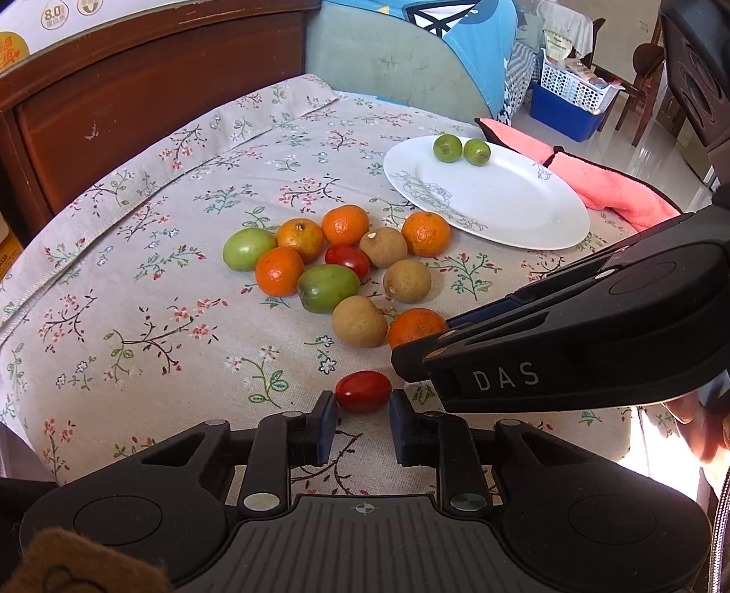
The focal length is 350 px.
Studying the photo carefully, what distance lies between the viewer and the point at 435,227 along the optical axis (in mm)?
234

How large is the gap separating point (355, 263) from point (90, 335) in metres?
0.19

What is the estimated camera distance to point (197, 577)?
37mm

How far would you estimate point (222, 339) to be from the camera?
0.630ft

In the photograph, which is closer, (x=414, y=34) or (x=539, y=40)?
(x=414, y=34)

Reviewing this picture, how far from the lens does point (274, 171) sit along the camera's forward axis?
31.3cm

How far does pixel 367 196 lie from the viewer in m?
0.29

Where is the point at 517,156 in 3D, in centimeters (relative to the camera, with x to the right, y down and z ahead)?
(17.9, -16.7, 36.7)

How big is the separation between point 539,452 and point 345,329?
11.9cm

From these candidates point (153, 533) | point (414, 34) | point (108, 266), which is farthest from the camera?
point (414, 34)

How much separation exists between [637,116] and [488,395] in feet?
10.44

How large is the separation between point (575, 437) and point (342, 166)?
29.7cm

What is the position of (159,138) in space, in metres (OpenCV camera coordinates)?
(-0.220, -0.172, 0.306)

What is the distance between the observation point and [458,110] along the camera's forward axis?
1.534ft

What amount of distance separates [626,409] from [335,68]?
1.948ft

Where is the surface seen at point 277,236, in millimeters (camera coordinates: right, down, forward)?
(-57, -40, 225)

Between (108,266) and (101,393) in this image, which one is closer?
(101,393)

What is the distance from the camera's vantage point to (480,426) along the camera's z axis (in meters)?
0.17

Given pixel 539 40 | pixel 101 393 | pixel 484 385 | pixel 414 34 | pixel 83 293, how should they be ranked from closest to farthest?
1. pixel 484 385
2. pixel 101 393
3. pixel 83 293
4. pixel 414 34
5. pixel 539 40

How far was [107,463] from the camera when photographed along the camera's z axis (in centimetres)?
13.2

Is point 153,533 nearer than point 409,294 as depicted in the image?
Yes

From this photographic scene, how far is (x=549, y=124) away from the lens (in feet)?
5.07

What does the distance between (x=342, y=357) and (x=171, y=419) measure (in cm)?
10.0
